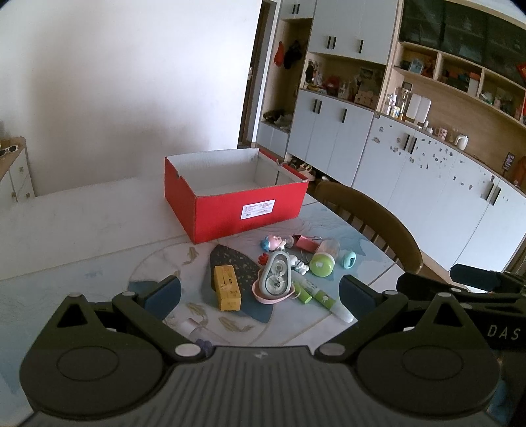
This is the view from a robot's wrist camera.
Is a leftward sweep from the image centre the one that risks meeting the teal clip?

no

If this photo were rotated a quarter turn anticlockwise, which part would the teal clip end up in, bottom or top?

top

